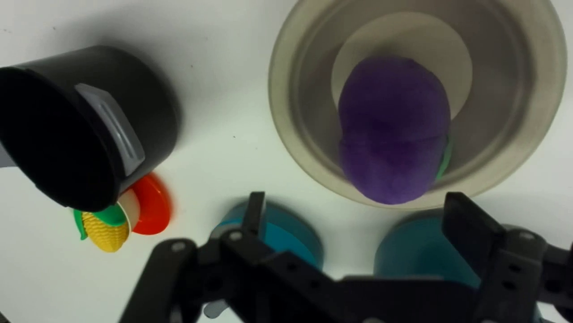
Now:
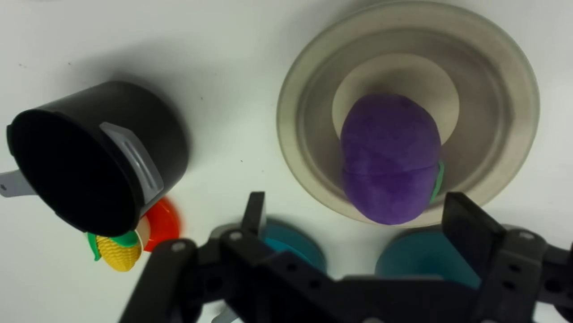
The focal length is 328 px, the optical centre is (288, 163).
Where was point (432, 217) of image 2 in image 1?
[438, 199]
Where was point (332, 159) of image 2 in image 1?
[329, 134]
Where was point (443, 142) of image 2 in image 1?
[453, 116]
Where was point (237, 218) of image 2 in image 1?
[231, 201]
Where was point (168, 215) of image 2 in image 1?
[160, 196]
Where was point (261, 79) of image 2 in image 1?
[254, 44]
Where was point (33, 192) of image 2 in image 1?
[12, 162]
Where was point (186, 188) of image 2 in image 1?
[177, 166]
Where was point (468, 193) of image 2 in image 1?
[479, 173]
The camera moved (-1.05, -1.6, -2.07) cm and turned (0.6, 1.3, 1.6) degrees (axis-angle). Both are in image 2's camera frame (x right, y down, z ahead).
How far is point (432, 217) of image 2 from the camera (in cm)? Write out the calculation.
In image 1: (438, 199)
Lens distortion: small
Without the rotation = (438, 199) rotated by (-0.6, -1.3, -1.6) degrees = (430, 198)
Parallax in y = 198 - 217 = -19 px
Pixels from centre = 198 - 163 = 35 px
Depth = (focal length · move down - pixels from centre · move ahead) / parallax = (328 · (-1.6) - 35 · (-2.07)) / (-19) = (-524.8 - (-72.45)) / (-19) = -452.35 / (-19) = 23.8 cm
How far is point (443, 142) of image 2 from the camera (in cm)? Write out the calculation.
In image 1: (453, 116)
Lens distortion: small
Without the rotation = (453, 116) rotated by (-0.6, -1.3, -1.6) degrees = (442, 116)
Parallax in y = 116 - 142 = -26 px
Pixels from centre = 116 - 163 = -47 px
Depth = (focal length · move down - pixels from centre · move ahead) / parallax = (328 · (-1.6) - (-47) · (-2.07)) / (-26) = (-524.8 - 97.29) / (-26) = -622.09 / (-26) = 23.9 cm
